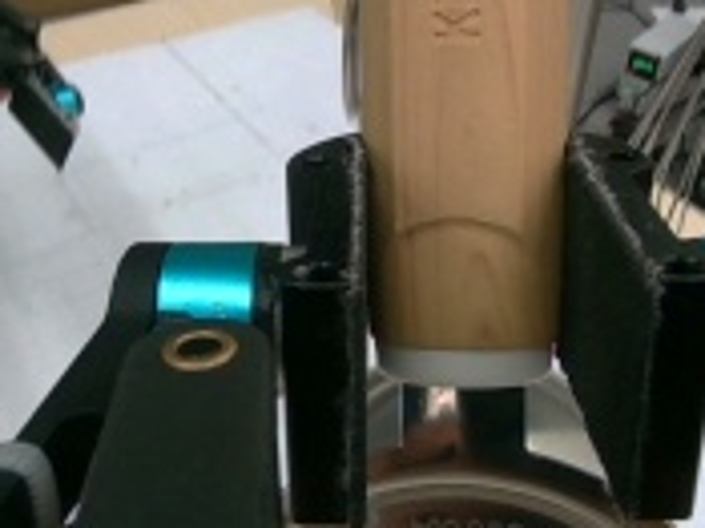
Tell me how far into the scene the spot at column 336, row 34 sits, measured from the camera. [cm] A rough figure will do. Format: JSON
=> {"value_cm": 70}
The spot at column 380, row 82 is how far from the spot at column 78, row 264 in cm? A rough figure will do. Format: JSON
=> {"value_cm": 42}
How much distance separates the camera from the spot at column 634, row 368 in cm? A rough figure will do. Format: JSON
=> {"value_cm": 7}
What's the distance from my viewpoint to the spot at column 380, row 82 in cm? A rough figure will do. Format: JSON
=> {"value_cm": 9}
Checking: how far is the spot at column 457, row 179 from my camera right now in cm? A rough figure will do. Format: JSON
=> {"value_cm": 9}
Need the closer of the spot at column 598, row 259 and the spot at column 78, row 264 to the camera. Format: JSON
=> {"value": "spot at column 598, row 259"}
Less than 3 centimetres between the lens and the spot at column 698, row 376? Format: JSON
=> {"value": false}
